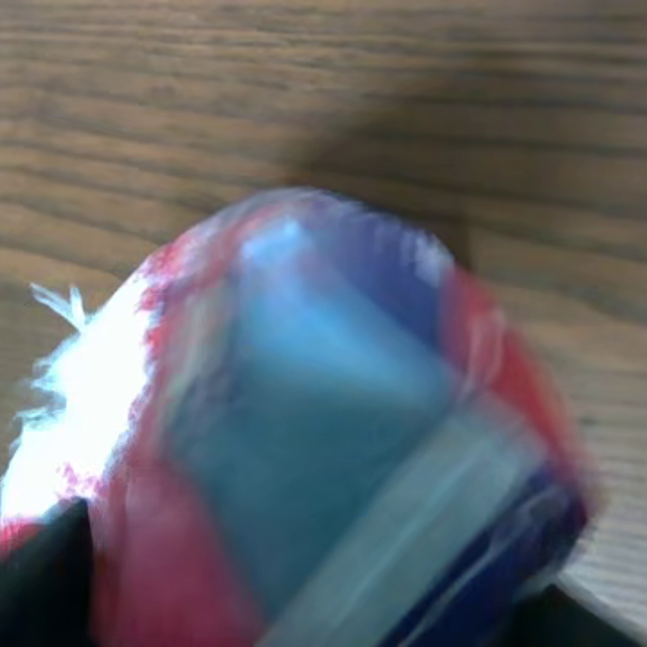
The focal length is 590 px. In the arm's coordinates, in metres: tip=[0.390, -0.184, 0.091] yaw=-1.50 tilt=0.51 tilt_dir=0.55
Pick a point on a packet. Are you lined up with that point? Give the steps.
Packet: pixel (308, 432)
Going straight down, the gripper lands at: (252, 530)
Error right in the picture ~ 0.009 m
Error up in the picture ~ 0.016 m
Picture right, in the arm's axes = (cos(yaw), sin(yaw)) = (cos(-1.50), sin(-1.50)) = (0.071, -0.997)
Picture up, in the arm's axes = (-sin(yaw), cos(yaw)) = (0.997, 0.071)
Move = error right * picture right + error up * picture up = 0.009 * (0.071, -0.997) + 0.016 * (0.997, 0.071) = (0.017, -0.008) m
Goal = tip + move = (0.390, -0.184) + (0.017, -0.008) = (0.407, -0.192) m
Distance to move = sqrt(0.017**2 + (-0.008)**2) = 0.019 m
Lined up (within 0.02 m)? 0.019 < 0.02, so yes
